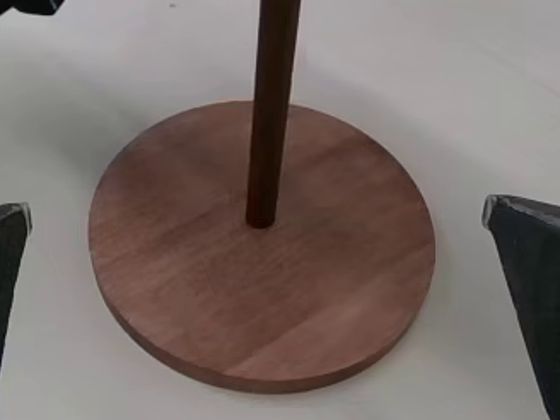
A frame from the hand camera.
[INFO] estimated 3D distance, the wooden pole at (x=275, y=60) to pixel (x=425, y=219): 10.5 centimeters
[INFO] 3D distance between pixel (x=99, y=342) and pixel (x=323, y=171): 11.7 centimeters
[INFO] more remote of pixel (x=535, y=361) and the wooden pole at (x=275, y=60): the wooden pole at (x=275, y=60)
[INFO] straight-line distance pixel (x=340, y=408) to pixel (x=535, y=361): 15.5 centimeters
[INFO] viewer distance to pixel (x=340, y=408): 24.1 centimeters
